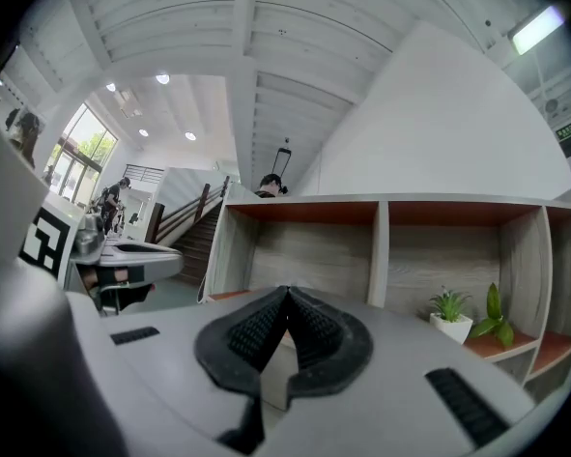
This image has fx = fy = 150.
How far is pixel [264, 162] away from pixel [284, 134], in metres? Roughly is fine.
Roughly 0.9 m.
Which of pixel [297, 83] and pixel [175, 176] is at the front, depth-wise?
Pixel [297, 83].
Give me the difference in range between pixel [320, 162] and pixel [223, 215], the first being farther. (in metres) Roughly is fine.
Roughly 1.7 m.
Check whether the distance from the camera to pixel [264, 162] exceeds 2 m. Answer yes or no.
Yes.
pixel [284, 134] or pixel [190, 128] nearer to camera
Pixel [284, 134].
